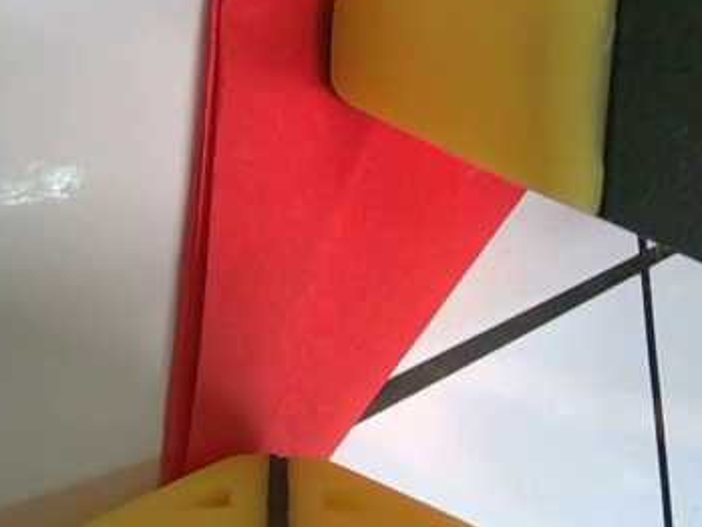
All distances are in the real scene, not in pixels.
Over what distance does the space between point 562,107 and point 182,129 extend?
0.041 metres

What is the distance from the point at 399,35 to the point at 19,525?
0.222 ft

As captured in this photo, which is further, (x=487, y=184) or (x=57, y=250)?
(x=487, y=184)

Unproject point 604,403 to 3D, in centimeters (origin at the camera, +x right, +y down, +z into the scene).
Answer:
(4.9, 2.7, 16.3)

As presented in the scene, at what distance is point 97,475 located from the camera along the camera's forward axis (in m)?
0.083

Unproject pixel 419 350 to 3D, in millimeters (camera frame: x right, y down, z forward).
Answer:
(10, 13, 121)

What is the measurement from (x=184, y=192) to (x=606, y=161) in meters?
0.045

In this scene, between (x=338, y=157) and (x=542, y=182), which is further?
(x=338, y=157)

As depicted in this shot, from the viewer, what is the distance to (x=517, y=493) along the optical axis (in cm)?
14.2

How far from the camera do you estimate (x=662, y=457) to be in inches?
7.19

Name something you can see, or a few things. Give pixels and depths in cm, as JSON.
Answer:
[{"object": "creased red paper", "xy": [310, 228], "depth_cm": 10.3}]

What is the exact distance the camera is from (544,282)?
0.146 meters

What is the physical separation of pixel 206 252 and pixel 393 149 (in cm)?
3.5

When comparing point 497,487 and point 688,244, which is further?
point 497,487

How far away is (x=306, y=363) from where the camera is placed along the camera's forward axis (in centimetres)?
10.5

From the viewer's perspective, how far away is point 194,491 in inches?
3.22

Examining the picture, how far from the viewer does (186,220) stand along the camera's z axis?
0.090 meters

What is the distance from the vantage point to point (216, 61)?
9.1cm
